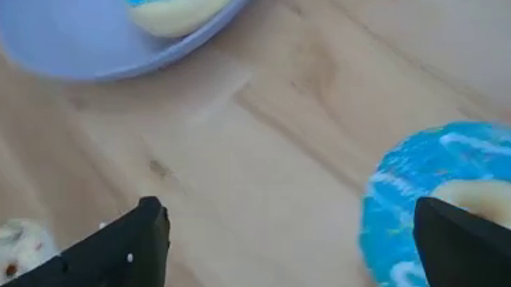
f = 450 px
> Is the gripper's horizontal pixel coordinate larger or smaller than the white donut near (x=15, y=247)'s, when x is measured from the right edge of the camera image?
smaller
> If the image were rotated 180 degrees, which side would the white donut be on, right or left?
right
